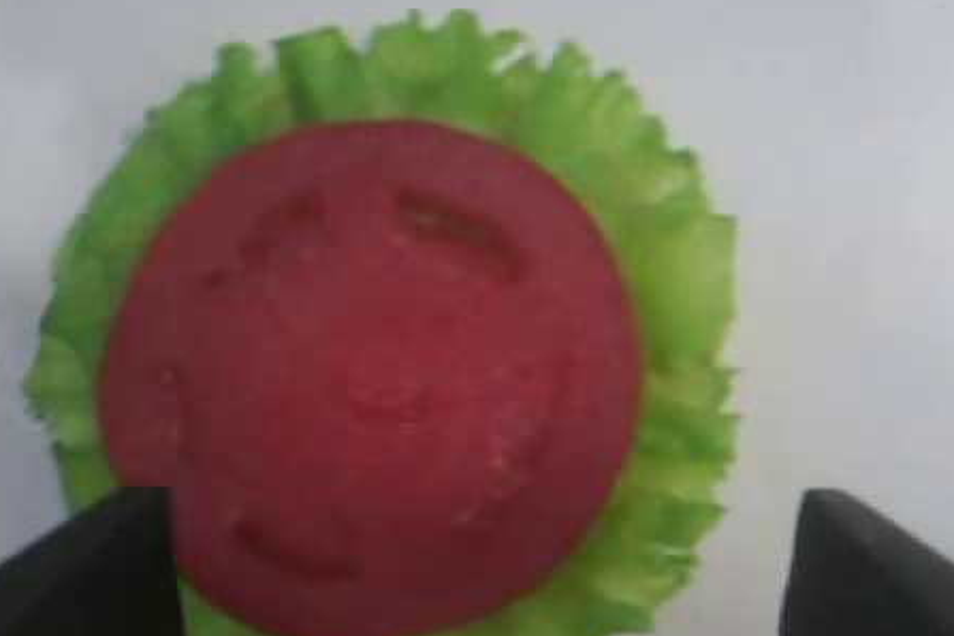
Input: Suppose something hits the lettuce at (666,257) on the side opposite the tomato slice at (368,374). Does the lettuce at (666,257) move right or left in the image?
Output: left
Input: If a cursor moved straight across the picture from left to right, would it pass the lettuce at (666,257) before the tomato slice at (368,374)?
Output: no
